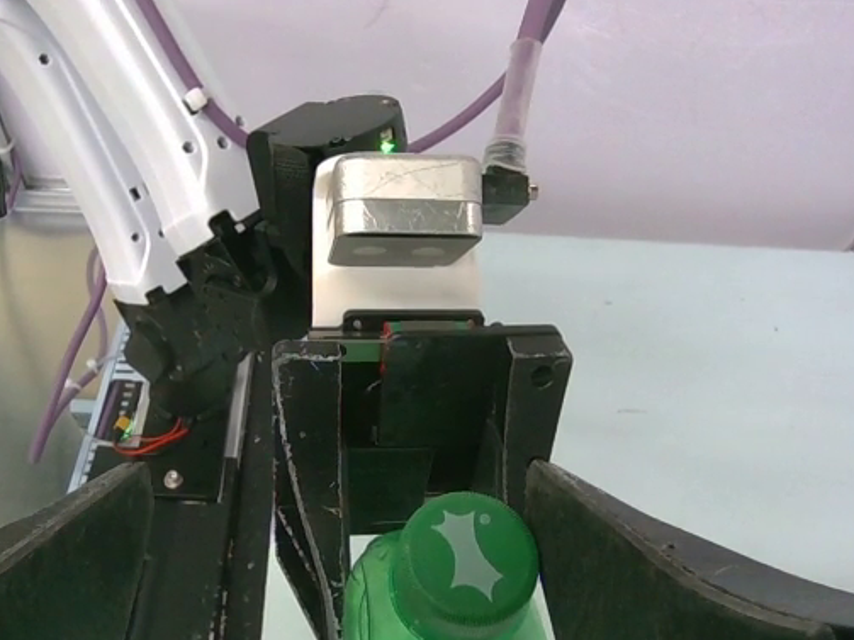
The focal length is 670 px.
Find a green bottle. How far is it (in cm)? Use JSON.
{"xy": [443, 628], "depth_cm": 13.7}
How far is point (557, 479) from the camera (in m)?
0.13
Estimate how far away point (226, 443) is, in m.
0.55
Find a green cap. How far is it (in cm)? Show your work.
Location: (466, 564)
Edges: (393, 572), (537, 572)
Size in the image = 537 - 393 = 144 px
Real size ≈ 3.0 cm
Distance = focal length · real size / size in the image = 670 · 3.0 / 144 = 14.0 cm
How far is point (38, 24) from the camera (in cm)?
35.6
